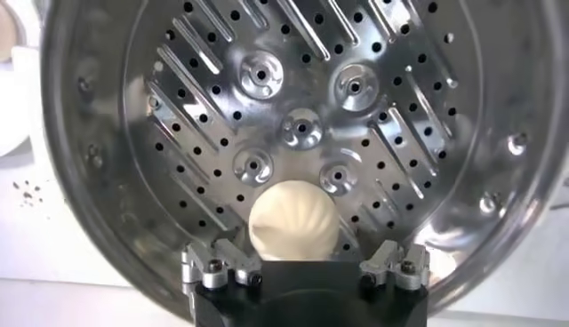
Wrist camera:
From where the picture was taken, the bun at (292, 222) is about 242 mm away.
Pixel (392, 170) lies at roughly 248 mm from the camera.
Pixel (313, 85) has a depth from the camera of 225 mm.
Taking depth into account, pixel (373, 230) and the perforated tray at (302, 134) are 112 mm apart.
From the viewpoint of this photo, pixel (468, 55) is 213 mm away.
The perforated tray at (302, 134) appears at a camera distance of 238 mm.
